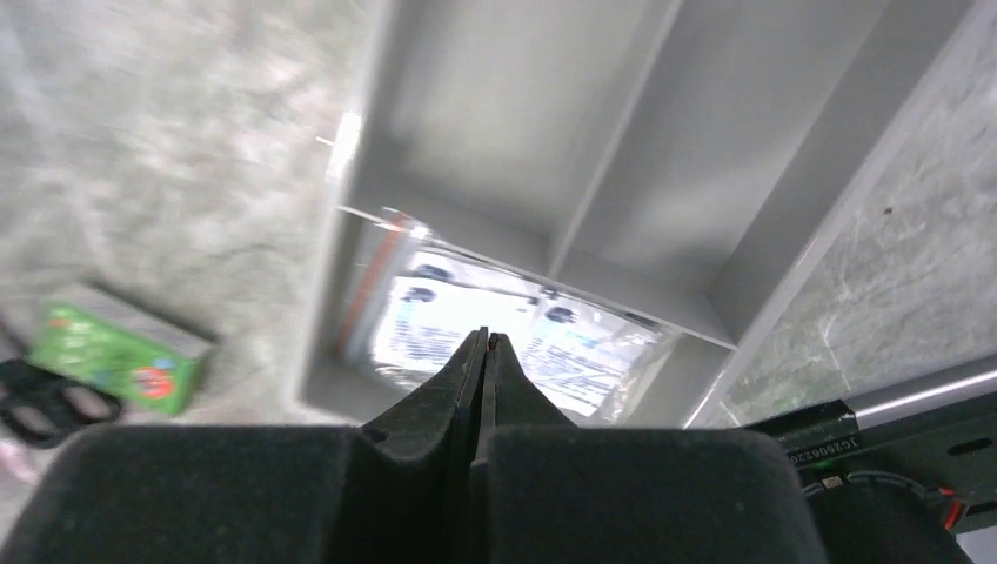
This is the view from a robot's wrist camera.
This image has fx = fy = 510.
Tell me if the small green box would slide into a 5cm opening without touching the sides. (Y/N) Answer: Y
